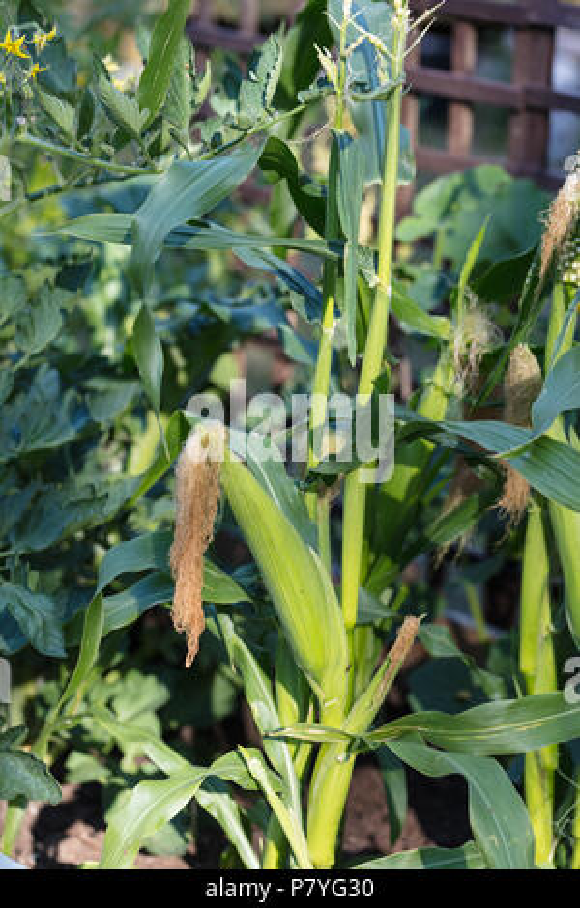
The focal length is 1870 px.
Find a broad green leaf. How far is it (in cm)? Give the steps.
Location: (192, 236)
Edges: (58, 228), (341, 248)
Span in the image = sqrt((341 - 58)^2 + (248 - 228)^2) = 284 px
True span: about 17.5 cm
Distance = focal length * true span / span in the image = 1870 * 17.5 / 284 = 115.2 cm
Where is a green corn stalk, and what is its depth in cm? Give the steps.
Location: (540, 681)
Edges: (532, 507), (544, 862)
Span in the image = sqrt((544 - 532)^2 + (862 - 507)^2) = 355 px
True span: about 23.8 cm
Distance = focal length * true span / span in the image = 1870 * 23.8 / 355 = 125.4 cm
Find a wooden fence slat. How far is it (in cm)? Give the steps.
Location: (530, 120)
Edges: (526, 165), (534, 29)
Span in the image = sqrt((534 - 526)^2 + (165 - 29)^2) = 136 px
True span: about 12.4 cm
Distance = focal length * true span / span in the image = 1870 * 12.4 / 136 = 170.5 cm
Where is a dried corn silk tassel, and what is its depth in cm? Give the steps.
Location: (194, 530)
Edges: (186, 665), (202, 429)
Span in the image = sqrt((202 - 186)^2 + (665 - 429)^2) = 237 px
True span: about 13.4 cm
Distance = focal length * true span / span in the image = 1870 * 13.4 / 237 = 105.7 cm
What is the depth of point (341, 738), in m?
1.19
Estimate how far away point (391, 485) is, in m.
1.24
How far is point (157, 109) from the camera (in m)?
1.13
